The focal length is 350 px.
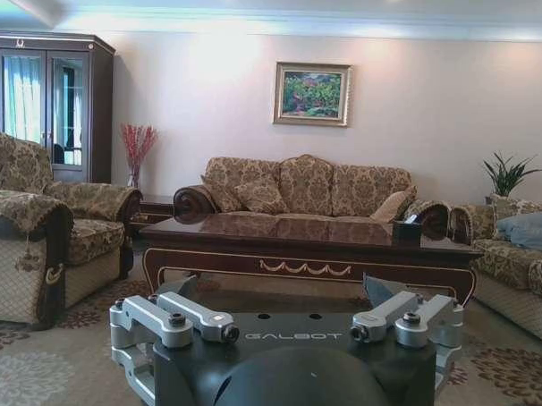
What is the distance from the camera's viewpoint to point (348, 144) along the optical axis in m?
3.733

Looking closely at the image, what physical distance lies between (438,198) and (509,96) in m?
1.260

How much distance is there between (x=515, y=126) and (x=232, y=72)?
299.5 centimetres

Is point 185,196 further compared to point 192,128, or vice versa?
point 192,128

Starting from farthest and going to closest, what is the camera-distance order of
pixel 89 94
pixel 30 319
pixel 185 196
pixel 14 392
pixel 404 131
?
pixel 404 131
pixel 89 94
pixel 185 196
pixel 30 319
pixel 14 392

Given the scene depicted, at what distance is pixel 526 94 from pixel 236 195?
3.129 metres

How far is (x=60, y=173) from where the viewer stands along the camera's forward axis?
3.478m

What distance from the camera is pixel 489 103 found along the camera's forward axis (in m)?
3.622

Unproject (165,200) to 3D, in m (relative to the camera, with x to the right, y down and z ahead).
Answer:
(-0.992, -0.021, 3.284)

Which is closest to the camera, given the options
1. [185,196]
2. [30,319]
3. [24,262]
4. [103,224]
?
[24,262]

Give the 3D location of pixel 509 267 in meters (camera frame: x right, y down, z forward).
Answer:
(1.352, 0.369, 1.999)

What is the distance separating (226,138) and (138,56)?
1.313 metres

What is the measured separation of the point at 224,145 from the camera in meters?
3.798

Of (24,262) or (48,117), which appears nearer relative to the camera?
(24,262)

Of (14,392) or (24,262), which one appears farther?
(24,262)

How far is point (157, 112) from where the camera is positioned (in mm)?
3798

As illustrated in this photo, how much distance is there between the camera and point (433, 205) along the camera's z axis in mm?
2809

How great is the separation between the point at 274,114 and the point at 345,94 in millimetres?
774

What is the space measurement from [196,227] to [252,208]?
4.342 feet

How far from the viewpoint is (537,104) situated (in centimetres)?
360.0

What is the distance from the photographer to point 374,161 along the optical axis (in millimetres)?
3729

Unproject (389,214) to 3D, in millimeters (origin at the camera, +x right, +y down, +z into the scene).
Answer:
(1018, 96, 3034)

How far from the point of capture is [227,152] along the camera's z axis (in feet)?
12.473
